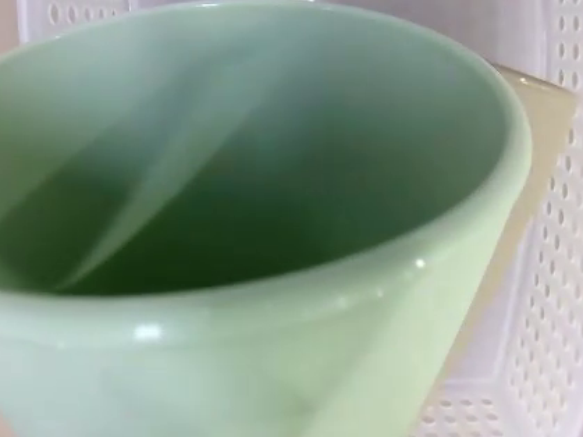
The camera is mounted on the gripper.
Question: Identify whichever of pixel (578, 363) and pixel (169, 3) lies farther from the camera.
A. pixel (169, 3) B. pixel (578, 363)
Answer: A

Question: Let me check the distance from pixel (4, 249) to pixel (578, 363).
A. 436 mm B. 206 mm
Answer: B

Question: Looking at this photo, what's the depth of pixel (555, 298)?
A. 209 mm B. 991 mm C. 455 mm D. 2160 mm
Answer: A

